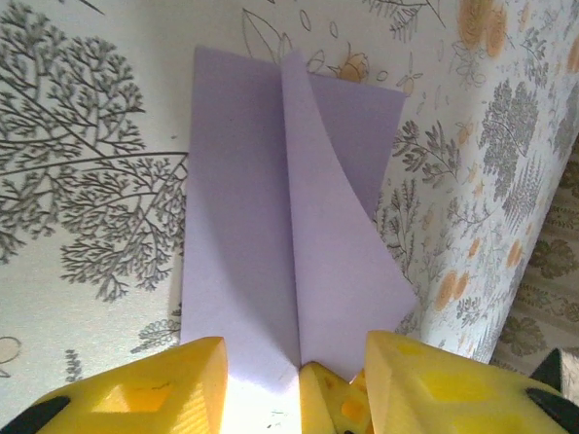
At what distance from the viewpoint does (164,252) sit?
0.12 metres

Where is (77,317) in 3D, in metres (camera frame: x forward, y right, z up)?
(0.103, -0.058, -0.028)

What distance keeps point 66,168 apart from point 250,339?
0.10 m

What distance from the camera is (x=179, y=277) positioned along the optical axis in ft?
0.41

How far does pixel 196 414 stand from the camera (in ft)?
0.22

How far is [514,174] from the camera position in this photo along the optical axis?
1.243 feet

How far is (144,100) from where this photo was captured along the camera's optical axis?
0.323 feet

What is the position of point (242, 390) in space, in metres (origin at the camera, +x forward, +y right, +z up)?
(0.166, -0.020, -0.076)

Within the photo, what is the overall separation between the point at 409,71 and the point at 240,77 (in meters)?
0.10

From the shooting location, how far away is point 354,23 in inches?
5.76

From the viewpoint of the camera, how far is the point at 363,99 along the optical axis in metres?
0.17

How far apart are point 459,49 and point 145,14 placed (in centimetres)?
18.7

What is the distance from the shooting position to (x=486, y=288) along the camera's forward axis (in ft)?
1.44

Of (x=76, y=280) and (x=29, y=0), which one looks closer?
(x=29, y=0)

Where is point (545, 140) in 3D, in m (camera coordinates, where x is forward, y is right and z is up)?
(0.431, 0.294, 0.088)

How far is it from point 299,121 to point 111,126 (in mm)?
57

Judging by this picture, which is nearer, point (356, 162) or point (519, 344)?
point (356, 162)

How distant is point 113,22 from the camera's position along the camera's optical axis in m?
0.09

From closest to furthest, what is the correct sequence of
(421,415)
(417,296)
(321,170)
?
(421,415)
(321,170)
(417,296)

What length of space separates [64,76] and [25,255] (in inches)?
1.70

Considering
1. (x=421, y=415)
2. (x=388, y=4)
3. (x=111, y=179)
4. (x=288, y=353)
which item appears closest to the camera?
(x=421, y=415)

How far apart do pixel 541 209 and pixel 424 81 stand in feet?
1.49

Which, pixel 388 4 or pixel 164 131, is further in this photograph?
pixel 388 4
